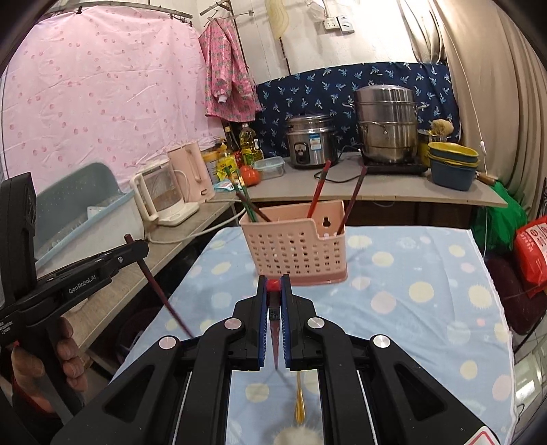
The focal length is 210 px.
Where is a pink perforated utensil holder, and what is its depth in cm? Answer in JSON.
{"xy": [295, 244], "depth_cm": 36.9}
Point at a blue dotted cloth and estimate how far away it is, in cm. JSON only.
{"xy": [420, 286], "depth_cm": 32.0}
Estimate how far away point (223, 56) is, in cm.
87.4
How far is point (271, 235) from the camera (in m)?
0.370
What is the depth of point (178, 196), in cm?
69.8
